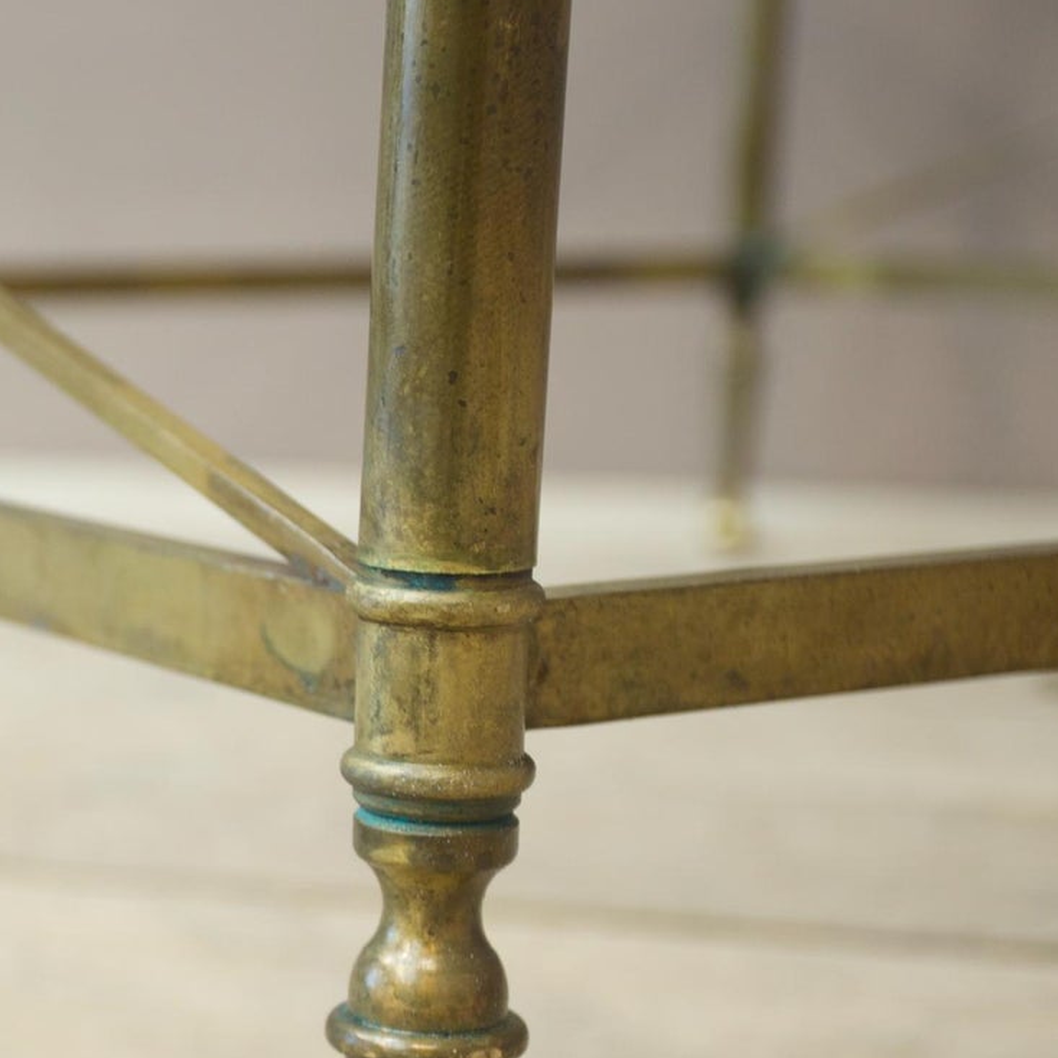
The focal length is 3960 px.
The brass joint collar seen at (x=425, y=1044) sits 46.2 cm from the camera.
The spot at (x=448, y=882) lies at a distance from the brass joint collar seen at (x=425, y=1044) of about 1.9 cm.
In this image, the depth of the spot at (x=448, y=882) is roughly 46.2 cm.
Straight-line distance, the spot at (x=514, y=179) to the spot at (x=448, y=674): 5.7 cm.
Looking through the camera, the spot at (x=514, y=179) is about 45.1 cm away.
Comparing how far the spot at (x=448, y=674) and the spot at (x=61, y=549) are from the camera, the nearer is the spot at (x=448, y=674).
